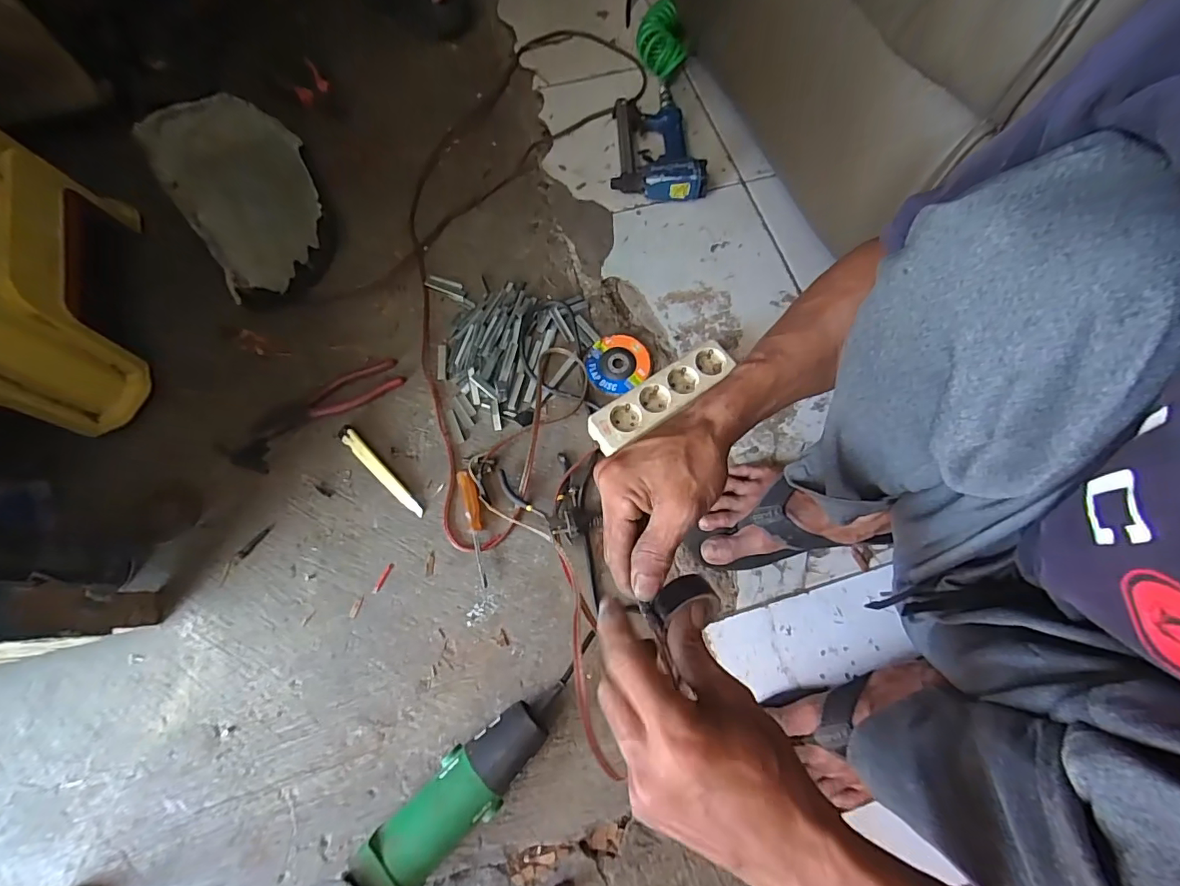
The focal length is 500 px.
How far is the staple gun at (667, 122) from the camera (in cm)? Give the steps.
Edge pixels: (664, 87), (664, 202)
True size parallel to the image plane ≈ 18.0 cm
Size in the image = 202 - 87 = 115 px
Distance from the camera = focal length · true size / size in the image = 500 · 18.0 / 115 = 78.3 cm
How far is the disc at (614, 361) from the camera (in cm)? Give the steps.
Edge pixels: (584, 365), (652, 365)
True size parallel to the image plane ≈ 9.3 cm
Size in the image = 652 - 584 = 68 px
Distance from the camera = focal length · true size / size in the image = 500 · 9.3 / 68 = 68.4 cm
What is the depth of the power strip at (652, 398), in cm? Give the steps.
Edge pixels: (593, 440), (728, 354)
True size parallel to the image plane ≈ 20.4 cm
Size in the image = √((728 - 593)² + (440 - 354)²) = 160 px
Distance from the camera = focal length · true size / size in the image = 500 · 20.4 / 160 = 63.8 cm
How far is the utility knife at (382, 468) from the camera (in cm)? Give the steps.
Edge pixels: (341, 429), (422, 516)
True size parallel to the image plane ≈ 14.9 cm
Size in the image = √((422 - 341)² + (516 - 429)²) = 119 px
Distance from the camera = focal length · true size / size in the image = 500 · 14.9 / 119 = 62.6 cm
